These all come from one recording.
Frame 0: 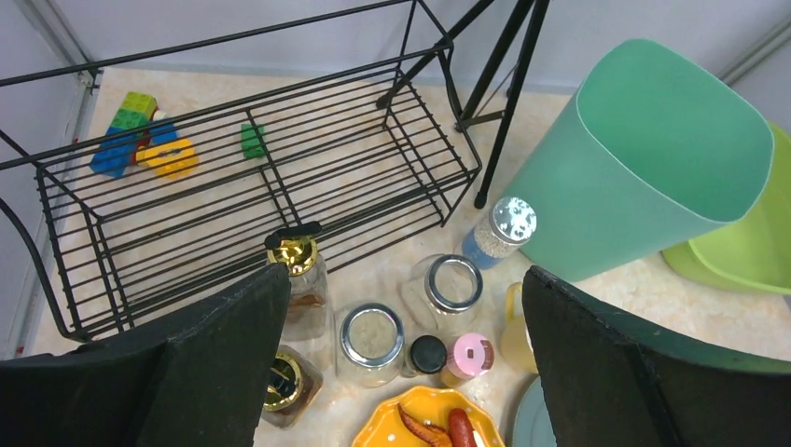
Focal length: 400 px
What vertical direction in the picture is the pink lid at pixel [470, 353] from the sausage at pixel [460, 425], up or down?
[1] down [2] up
2
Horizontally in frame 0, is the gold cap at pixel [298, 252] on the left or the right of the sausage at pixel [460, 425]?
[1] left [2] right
1
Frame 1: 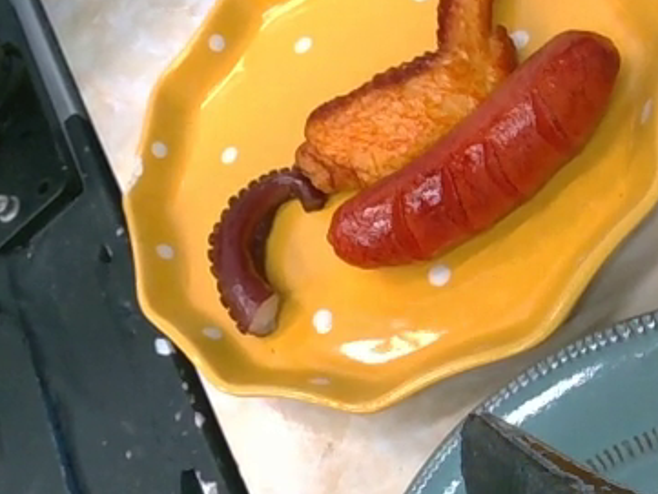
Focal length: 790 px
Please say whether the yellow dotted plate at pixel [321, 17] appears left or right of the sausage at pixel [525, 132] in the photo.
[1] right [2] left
2
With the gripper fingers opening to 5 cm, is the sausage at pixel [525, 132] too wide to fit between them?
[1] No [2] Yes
1
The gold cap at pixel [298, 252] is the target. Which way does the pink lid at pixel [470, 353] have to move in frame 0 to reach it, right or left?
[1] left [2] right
1
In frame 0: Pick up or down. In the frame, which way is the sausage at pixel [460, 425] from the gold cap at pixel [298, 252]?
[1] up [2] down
2
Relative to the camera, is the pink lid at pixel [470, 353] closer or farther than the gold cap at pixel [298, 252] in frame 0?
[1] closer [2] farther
2
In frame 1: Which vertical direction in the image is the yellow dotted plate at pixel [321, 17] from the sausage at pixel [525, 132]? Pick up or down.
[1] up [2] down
1
